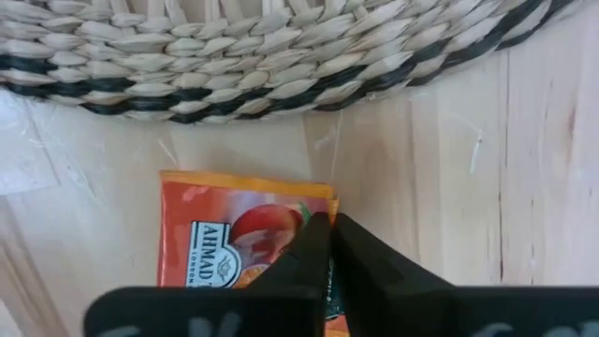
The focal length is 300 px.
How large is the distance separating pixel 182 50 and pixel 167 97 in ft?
0.048

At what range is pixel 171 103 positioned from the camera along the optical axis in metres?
0.089

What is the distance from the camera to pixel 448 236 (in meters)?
0.106

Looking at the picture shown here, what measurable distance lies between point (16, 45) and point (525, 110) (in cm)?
15.2

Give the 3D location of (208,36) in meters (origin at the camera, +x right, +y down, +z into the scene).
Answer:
(-0.026, -0.037, 0.084)

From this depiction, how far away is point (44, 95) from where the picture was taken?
0.089 meters

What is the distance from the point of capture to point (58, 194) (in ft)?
0.332

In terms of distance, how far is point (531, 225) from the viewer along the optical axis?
105 millimetres

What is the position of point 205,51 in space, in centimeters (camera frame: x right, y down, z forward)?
(-2.7, -3.3, 8.5)

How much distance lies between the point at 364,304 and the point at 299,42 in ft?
0.226

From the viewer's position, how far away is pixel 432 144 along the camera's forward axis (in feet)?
0.317

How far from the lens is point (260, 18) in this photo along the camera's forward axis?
8.2cm

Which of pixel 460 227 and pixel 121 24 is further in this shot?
pixel 460 227

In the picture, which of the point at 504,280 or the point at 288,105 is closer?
the point at 288,105

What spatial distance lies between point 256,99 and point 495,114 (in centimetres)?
7.4

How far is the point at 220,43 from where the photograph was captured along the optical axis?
84 millimetres
